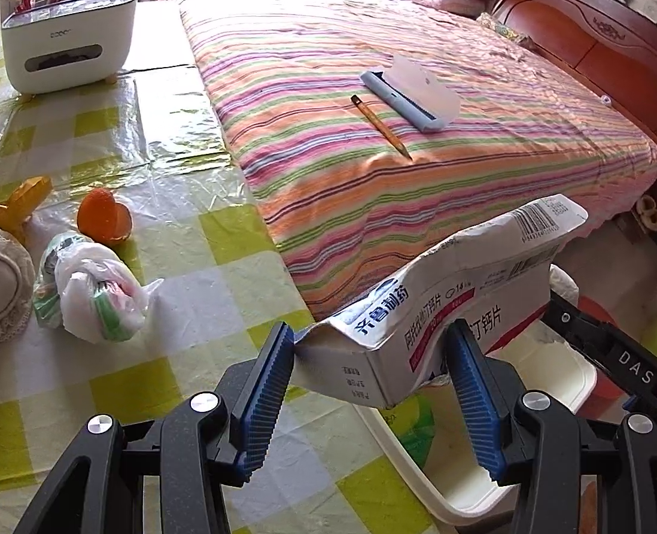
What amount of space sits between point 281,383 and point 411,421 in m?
0.32

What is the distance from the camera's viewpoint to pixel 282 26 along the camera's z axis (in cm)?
67.3

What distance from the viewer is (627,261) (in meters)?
1.33

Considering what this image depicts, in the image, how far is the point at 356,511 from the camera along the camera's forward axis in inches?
6.94

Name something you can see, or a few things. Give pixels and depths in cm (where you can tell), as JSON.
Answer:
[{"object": "orange peel", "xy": [103, 224], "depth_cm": 23.4}, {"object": "crumpled white medicine box", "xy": [444, 305], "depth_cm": 12.0}, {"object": "yellow-checked table", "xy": [67, 418]}, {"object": "cream trash bin", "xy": [547, 362], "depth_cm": 31.4}, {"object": "white desk organiser", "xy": [67, 41]}, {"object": "yellow folded paper", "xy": [17, 203]}]

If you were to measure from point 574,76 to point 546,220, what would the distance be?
218.8 cm

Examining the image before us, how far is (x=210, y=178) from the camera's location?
32.7cm

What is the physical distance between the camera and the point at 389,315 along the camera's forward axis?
0.11 m

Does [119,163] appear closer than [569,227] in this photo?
No

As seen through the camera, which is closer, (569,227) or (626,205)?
(569,227)

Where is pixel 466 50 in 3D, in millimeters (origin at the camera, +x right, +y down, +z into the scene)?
(444, -716, 1008)

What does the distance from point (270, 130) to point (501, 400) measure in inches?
15.94

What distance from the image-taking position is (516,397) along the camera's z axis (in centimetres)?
7.7

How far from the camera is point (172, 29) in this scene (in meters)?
0.58

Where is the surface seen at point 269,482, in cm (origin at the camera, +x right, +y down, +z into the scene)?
(-3.5, 12.0, 17.9)

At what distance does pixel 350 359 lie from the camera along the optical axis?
0.11 metres

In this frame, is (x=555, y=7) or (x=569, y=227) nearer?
(x=569, y=227)

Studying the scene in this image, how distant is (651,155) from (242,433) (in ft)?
5.88
